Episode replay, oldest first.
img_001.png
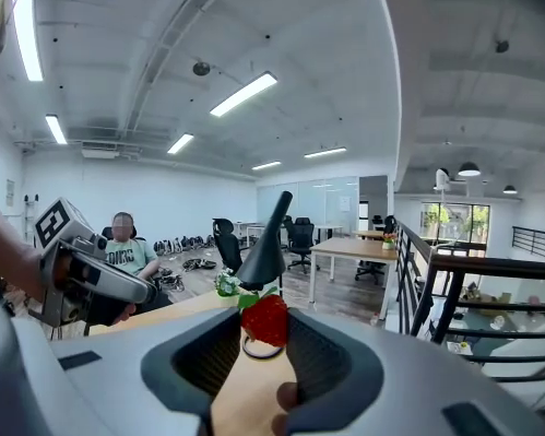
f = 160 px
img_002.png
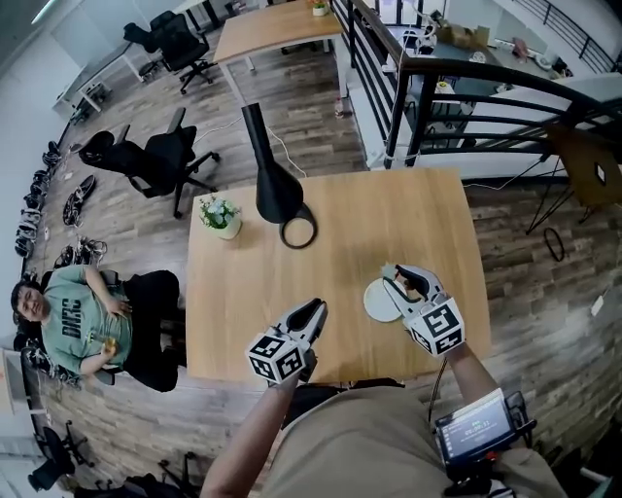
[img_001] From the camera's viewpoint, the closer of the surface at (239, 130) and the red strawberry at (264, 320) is the red strawberry at (264, 320).
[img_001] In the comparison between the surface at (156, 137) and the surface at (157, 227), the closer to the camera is the surface at (156, 137).
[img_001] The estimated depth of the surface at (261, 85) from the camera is 1.8 metres.
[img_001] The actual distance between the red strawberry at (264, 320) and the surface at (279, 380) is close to 0.4 metres.
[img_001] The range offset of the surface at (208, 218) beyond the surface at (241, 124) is 1.5 metres.
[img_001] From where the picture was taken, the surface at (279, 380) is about 0.3 metres away.
